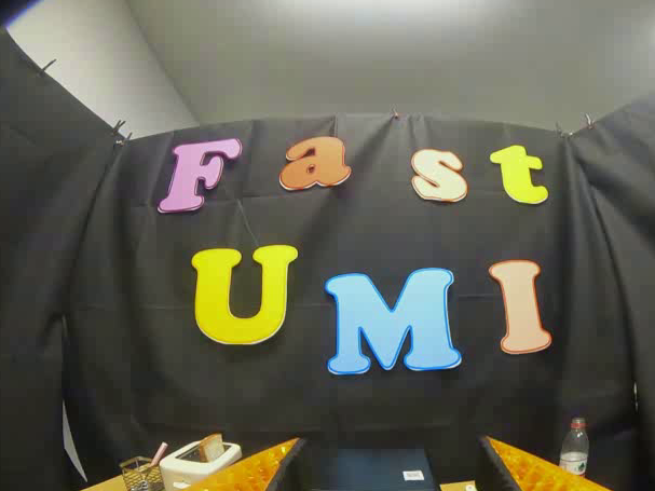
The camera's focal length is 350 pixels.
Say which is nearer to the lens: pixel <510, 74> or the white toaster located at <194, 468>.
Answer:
Looking at pixel <510, 74> and the white toaster located at <194, 468>, the camera sits closer to the white toaster located at <194, 468>.
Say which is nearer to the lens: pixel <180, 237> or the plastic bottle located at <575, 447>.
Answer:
Looking at pixel <180, 237> and the plastic bottle located at <575, 447>, the camera sits closer to the plastic bottle located at <575, 447>.
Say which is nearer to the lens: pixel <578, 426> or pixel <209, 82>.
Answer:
Looking at pixel <578, 426> and pixel <209, 82>, the camera sits closer to pixel <578, 426>.
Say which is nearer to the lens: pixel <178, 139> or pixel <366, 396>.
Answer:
Looking at pixel <178, 139> and pixel <366, 396>, the camera sits closer to pixel <366, 396>.
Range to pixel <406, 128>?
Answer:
The camera depth at pixel <406, 128> is 121.1cm.
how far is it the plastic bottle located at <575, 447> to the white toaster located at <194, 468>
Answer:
The Euclidean distance from the plastic bottle located at <575, 447> to the white toaster located at <194, 468> measures 70.8cm.
